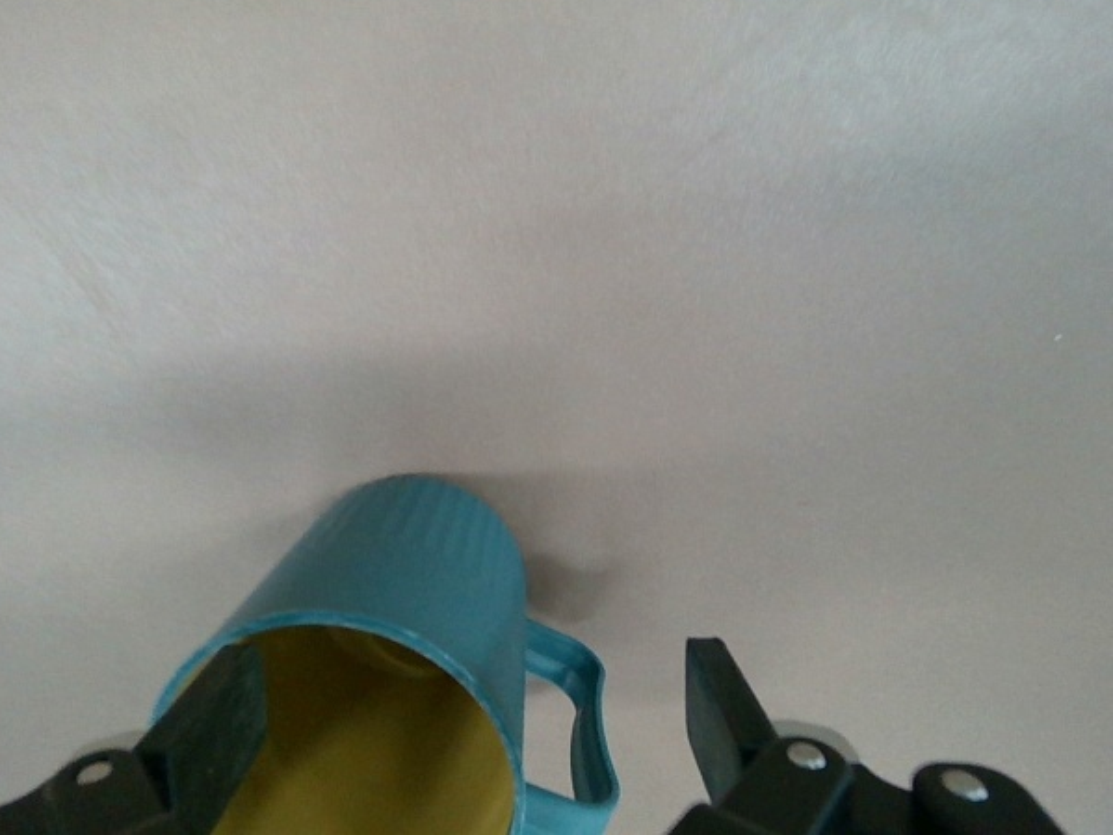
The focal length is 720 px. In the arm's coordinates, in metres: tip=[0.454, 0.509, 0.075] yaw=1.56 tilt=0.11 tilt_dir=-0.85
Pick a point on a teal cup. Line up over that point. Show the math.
Teal cup: at (409, 558)
Spot straight below the gripper: (476, 649)
Error right in the image ≈ -0.018 m
Error up in the image ≈ 0.015 m
Image right, in the arm's axes = (cos(yaw), sin(yaw)) = (cos(1.56), sin(1.56)) = (0.011, 1.000)
Image up, in the arm's axes = (-sin(yaw), cos(yaw)) = (-1.000, 0.011)
Move = error right * image right + error up * image up = -0.018 * (0.011, 1.000) + 0.015 * (-1.000, 0.011) = (-0.015, -0.018) m
Goal = tip + move = (0.454, 0.509) + (-0.015, -0.018) = (0.439, 0.491) m
Distance to move = sqrt((-0.015)^2 + (-0.018)^2) = 0.023 m
Lined up already (within 0.02 m)? 0.023 >= 0.02, so no
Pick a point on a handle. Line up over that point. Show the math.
Handle: at (582, 726)
Spot straight below the gripper: (476, 649)
Error right in the image ≈ 0.024 m
Error up in the image ≈ -0.043 m
Image right, in the arm's axes = (cos(yaw), sin(yaw)) = (cos(1.56), sin(1.56)) = (0.011, 1.000)
Image up, in the arm's axes = (-sin(yaw), cos(yaw)) = (-1.000, 0.011)
Move = error right * image right + error up * image up = 0.024 * (0.011, 1.000) + (-0.043) * (-1.000, 0.011) = (0.043, 0.024) m
Goal = tip + move = (0.454, 0.509) + (0.043, 0.024) = (0.497, 0.533) m
Distance to move = sqrt(0.043^2 + 0.024^2) = 0.049 m
Lined up already (within 0.02 m)? 0.049 >= 0.02, so no
